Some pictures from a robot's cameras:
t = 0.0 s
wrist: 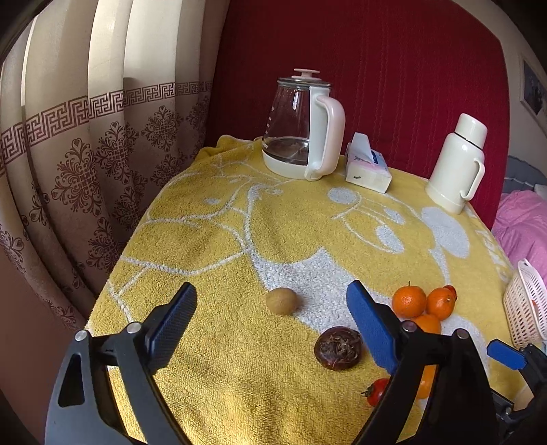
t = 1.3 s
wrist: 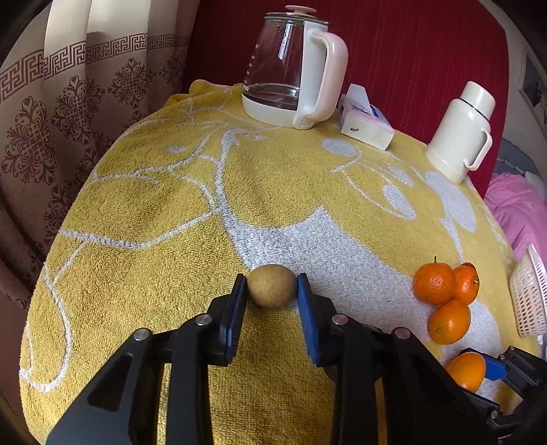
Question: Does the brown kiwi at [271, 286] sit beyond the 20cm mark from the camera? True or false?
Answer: False.

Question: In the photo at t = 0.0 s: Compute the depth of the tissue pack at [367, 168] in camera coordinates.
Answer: 36.8cm.

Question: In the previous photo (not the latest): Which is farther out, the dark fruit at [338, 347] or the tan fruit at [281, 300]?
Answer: The tan fruit.

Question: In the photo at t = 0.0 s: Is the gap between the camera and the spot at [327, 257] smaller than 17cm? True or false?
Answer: False.

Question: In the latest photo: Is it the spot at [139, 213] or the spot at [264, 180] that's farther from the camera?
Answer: The spot at [264, 180].

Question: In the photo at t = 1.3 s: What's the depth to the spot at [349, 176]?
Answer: 22.6cm.

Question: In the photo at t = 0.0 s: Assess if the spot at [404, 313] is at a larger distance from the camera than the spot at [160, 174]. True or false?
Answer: False.

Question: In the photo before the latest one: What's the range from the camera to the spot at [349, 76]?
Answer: 69.6cm.

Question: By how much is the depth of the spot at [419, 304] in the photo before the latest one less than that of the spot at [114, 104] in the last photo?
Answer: 20.7cm.

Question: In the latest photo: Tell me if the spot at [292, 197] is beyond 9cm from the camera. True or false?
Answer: True.

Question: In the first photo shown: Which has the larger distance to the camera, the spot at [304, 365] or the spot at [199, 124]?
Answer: The spot at [199, 124].

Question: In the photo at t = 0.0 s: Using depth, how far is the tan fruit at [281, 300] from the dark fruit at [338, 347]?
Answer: 6.4cm.

